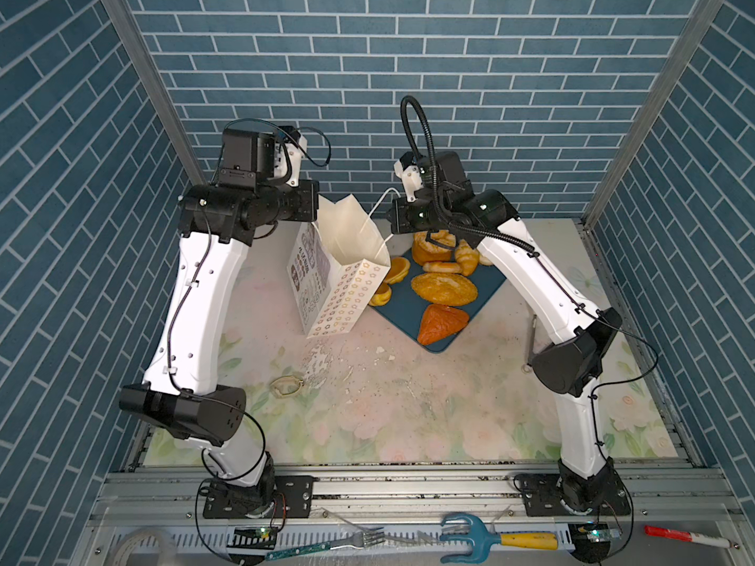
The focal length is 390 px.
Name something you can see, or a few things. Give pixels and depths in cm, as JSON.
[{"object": "dark blue tray mat", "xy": [426, 307], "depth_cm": 101.6}, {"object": "large oval seeded bread", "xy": [428, 286], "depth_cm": 101.8}]
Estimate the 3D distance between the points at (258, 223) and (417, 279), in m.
0.613
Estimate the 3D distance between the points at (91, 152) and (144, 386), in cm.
55.8
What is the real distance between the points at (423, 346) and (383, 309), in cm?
14.3
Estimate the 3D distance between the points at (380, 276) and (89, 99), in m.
0.664
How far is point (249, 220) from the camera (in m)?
0.475
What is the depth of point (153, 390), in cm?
41.8
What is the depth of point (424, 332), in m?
0.951
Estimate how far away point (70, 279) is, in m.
0.690
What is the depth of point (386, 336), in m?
0.990
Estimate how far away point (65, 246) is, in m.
0.679
